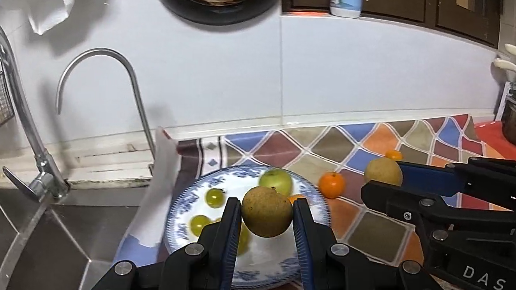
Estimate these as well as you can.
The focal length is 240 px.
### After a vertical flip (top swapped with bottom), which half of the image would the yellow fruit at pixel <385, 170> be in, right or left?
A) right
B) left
A

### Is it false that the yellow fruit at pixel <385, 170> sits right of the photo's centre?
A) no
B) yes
A

